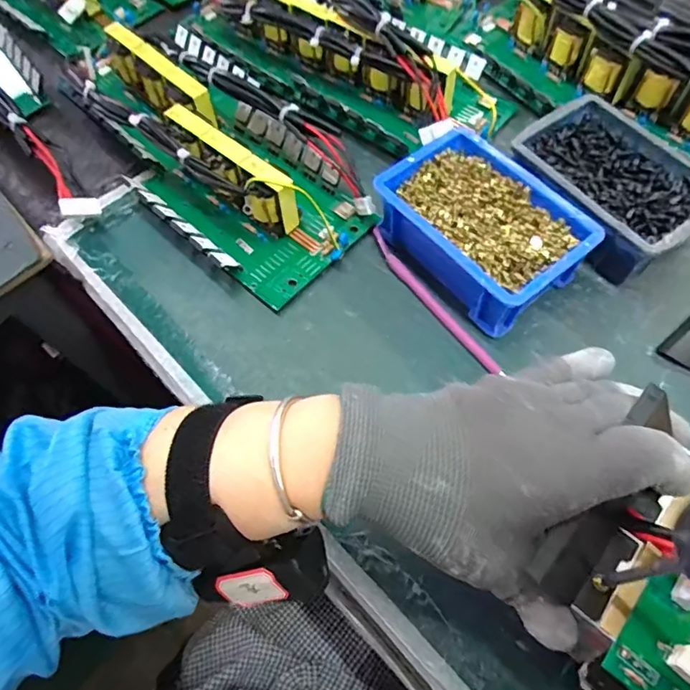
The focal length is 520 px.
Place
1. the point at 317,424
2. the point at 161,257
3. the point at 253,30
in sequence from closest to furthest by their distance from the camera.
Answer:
the point at 317,424 → the point at 161,257 → the point at 253,30

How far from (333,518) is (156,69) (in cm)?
44.4

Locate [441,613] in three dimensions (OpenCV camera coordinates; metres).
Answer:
(0.056, 0.156, 0.301)

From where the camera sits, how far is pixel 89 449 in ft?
0.799

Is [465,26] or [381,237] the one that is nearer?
[381,237]

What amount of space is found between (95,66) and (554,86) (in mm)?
469

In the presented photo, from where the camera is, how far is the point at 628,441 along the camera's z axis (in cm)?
22.6

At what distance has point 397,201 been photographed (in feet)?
1.241

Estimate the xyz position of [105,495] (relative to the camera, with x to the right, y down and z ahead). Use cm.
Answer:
(-10.9, 6.9, 23.5)

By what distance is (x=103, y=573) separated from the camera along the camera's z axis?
0.769 feet

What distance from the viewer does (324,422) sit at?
0.252 meters

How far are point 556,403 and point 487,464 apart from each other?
5.2 centimetres

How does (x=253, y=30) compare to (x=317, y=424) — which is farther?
(x=253, y=30)

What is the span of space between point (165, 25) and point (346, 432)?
0.581 metres

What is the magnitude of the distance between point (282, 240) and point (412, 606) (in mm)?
286

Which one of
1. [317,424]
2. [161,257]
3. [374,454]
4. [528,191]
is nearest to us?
[374,454]

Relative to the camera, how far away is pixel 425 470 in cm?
21.9

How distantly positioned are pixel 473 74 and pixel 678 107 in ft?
0.599

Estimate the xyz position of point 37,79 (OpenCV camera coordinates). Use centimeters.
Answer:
(-31.3, -27.1, 52.8)

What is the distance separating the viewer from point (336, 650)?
443mm

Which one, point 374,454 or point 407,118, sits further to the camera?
point 407,118

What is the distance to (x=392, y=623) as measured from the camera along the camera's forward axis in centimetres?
29.8

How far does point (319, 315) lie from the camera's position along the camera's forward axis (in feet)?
1.329
